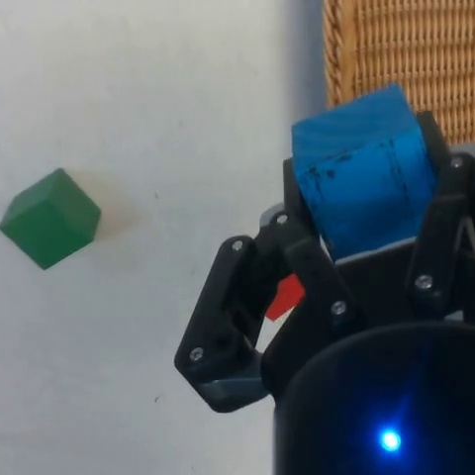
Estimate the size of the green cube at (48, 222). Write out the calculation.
True size ~ 6.6 cm
Edges: (21, 249), (82, 191)
Apparent size = sqrt((82 - 21)**2 + (249 - 191)**2) = 84 px
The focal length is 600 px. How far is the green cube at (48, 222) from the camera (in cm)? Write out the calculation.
Distance from the camera = focal length * true size / apparent size = 600 * 6.6 / 84 = 47.1 cm
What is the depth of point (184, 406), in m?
0.66
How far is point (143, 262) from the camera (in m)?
0.55
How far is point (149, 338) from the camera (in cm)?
60.2
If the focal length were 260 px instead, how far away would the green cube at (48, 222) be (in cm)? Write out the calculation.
Distance from the camera = focal length * true size / apparent size = 260 * 6.6 / 84 = 20.4 cm
